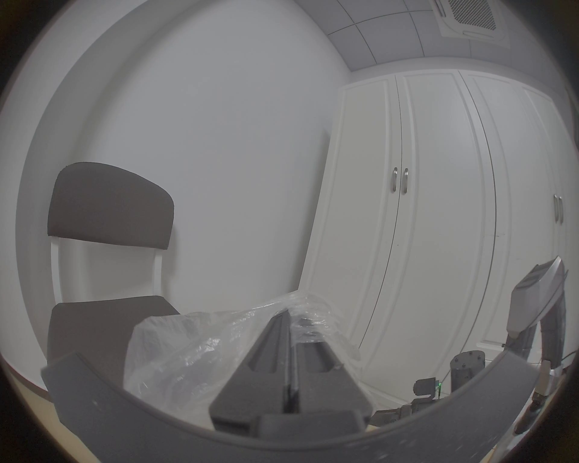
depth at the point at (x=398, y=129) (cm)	55.1
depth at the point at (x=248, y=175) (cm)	72.4
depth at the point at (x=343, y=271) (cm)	66.3
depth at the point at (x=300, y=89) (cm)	83.8
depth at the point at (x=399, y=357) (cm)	42.8
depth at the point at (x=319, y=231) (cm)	78.2
